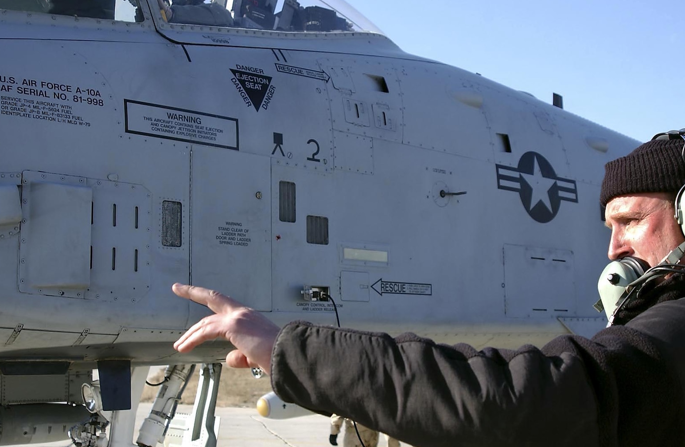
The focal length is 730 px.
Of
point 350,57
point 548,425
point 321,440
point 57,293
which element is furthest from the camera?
point 321,440

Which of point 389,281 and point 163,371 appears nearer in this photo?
point 389,281

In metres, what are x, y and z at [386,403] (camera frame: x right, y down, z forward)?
(0.08, 0.33, 1.34)

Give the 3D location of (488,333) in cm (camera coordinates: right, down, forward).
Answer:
(118, 89, 590)

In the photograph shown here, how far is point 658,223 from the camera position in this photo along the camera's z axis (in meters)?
1.94

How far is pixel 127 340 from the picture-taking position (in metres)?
4.29

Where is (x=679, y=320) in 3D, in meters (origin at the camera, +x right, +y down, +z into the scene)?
(0.68, 0.20, 1.47)

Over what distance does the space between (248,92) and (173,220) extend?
1.07m

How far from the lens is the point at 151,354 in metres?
4.74

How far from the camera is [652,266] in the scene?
197 cm

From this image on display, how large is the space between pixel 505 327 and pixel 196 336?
473 cm

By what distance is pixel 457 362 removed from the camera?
1366mm

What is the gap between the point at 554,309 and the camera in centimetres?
649

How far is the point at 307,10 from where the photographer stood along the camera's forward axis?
6.17 metres

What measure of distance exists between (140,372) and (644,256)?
437cm

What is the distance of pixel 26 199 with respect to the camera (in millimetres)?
3940

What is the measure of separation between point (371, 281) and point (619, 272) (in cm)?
328

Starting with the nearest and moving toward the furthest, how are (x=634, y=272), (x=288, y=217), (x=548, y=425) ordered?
(x=548, y=425) < (x=634, y=272) < (x=288, y=217)

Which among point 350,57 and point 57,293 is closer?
point 57,293

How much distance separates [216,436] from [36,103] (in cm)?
304

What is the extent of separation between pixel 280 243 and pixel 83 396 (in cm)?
183

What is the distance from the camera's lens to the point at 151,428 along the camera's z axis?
533 centimetres

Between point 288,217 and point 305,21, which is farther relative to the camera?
point 305,21
